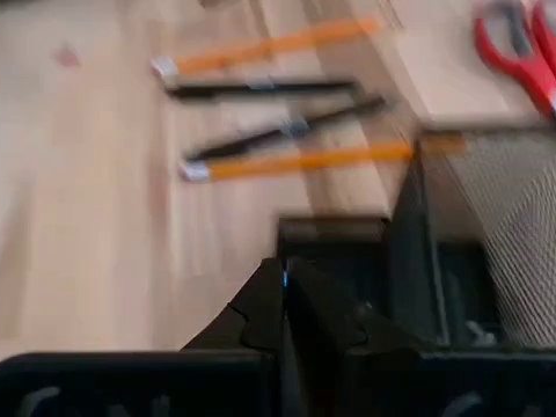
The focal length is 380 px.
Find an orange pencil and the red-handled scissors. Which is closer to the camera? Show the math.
Orange pencil: at (336, 30), depth: about 29.2 cm
Red-handled scissors: at (541, 65), depth: about 23.4 cm
Depths: 23.4 < 29.2
Closer: red-handled scissors
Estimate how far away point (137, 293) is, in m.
0.217
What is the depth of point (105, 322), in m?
0.212
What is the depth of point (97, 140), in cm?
27.9
